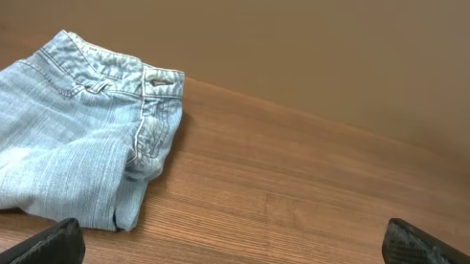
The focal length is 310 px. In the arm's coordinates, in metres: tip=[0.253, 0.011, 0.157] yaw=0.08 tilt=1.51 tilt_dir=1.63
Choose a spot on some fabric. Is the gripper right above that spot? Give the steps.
Fabric: at (21, 147)
Where the gripper would land: below the picture
Error right in the picture ~ -0.170 m
Error up in the picture ~ 0.182 m
Picture right, in the arm's axes = (cos(yaw), sin(yaw)) = (cos(0.08), sin(0.08)) = (0.997, 0.080)
Picture up, in the arm's axes = (-sin(yaw), cos(yaw)) = (-0.080, 0.997)
Move = error right * picture right + error up * picture up = -0.170 * (0.997, 0.080) + 0.182 * (-0.080, 0.997) = (-0.184, 0.168) m
Target = tip + move = (0.253, 0.011) + (-0.184, 0.168) = (0.069, 0.179) m
Distance to move = sqrt((-0.184)**2 + 0.168**2) = 0.249 m
Lined up (within 0.02 m)? 0.249 >= 0.02, so no
